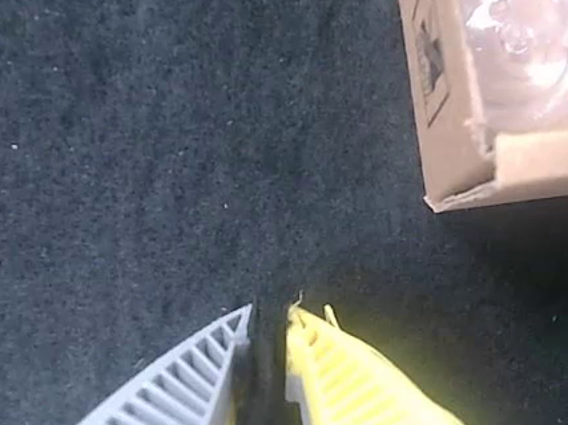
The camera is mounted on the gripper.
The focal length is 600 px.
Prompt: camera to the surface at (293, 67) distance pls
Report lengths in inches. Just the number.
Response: 5.6

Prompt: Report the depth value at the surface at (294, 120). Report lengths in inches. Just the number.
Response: 5.6

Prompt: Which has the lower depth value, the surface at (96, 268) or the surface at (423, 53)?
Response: surface at (423, 53)

